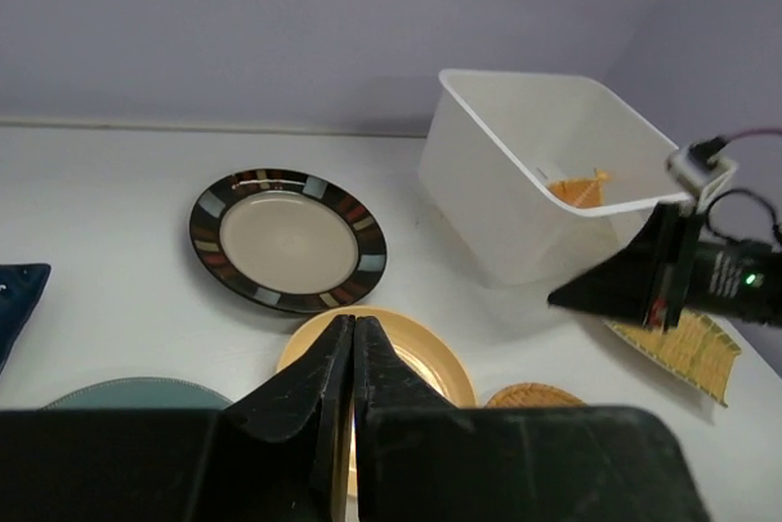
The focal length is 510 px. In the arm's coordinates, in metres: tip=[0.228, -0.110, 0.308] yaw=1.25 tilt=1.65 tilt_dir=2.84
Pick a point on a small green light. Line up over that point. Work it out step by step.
Small green light: at (750, 279)
Going straight down, the gripper lands: below the picture
Error right in the picture ≈ 0.301 m
Error up in the picture ≈ 0.144 m
Picture right, in the arm's axes = (cos(yaw), sin(yaw)) = (cos(1.25), sin(1.25)) = (0.315, 0.949)
Picture up, in the arm's axes = (-sin(yaw), cos(yaw)) = (-0.949, 0.315)
Move = error right · picture right + error up · picture up = 0.301 · (0.315, 0.949) + 0.144 · (-0.949, 0.315) = (-0.042, 0.331) m
New position = tip + move = (0.228, -0.110) + (-0.042, 0.331) = (0.186, 0.221) m
Length of the move = √((-0.042)² + 0.331²) = 0.334 m
Lined up before the move (within 0.02 m)? 0.334 ≥ 0.02, so no
